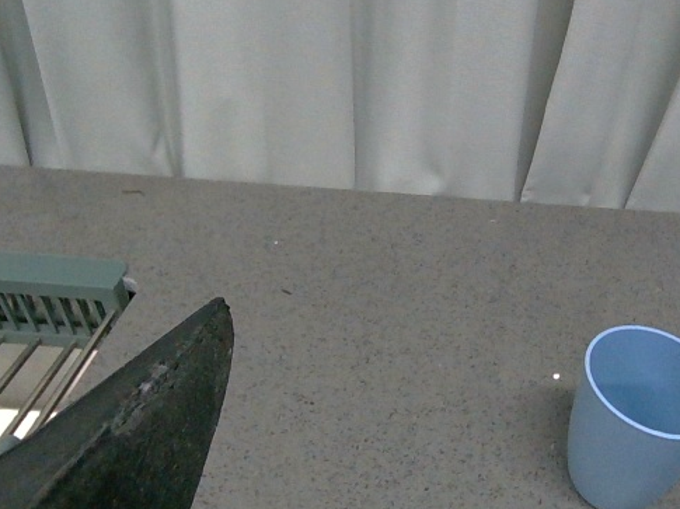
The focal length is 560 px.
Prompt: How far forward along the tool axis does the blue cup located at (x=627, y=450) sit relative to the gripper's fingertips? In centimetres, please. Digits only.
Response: 12.2

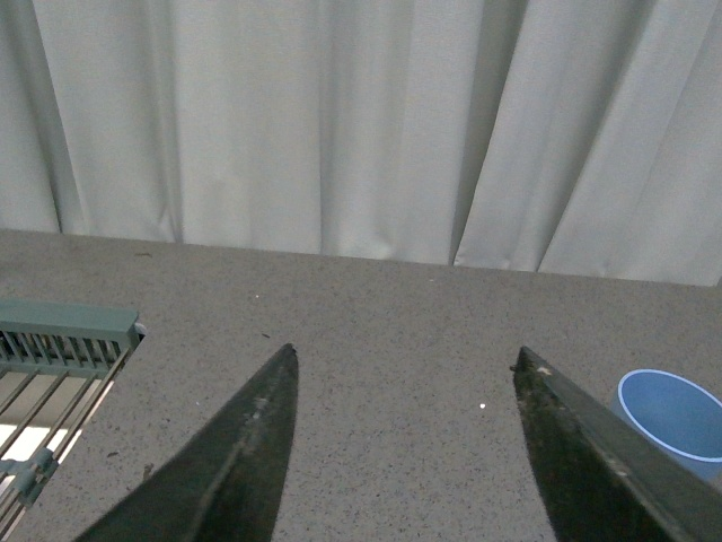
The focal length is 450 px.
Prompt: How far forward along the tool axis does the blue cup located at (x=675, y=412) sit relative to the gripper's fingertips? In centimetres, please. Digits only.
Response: 18.0

